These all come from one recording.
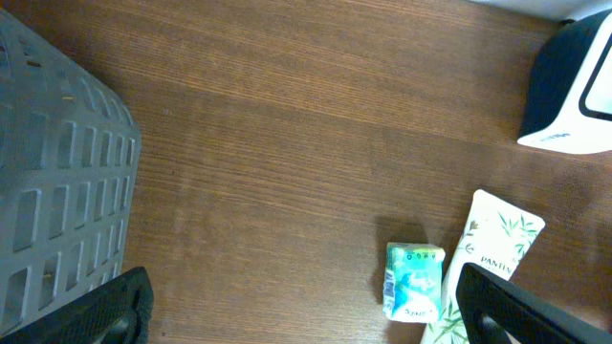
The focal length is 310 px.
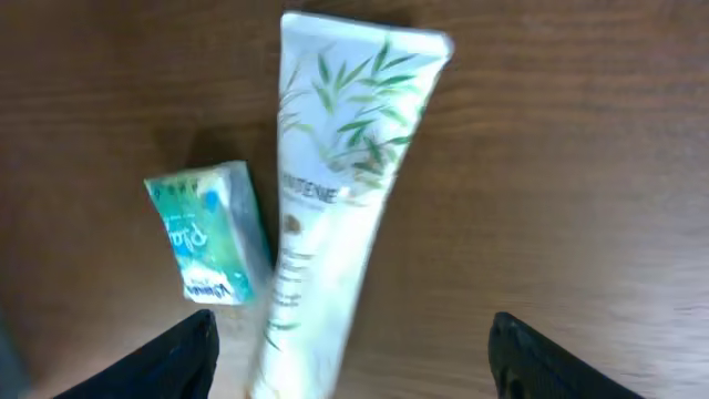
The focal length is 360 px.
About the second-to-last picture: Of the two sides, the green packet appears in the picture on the right.
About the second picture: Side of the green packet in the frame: left.
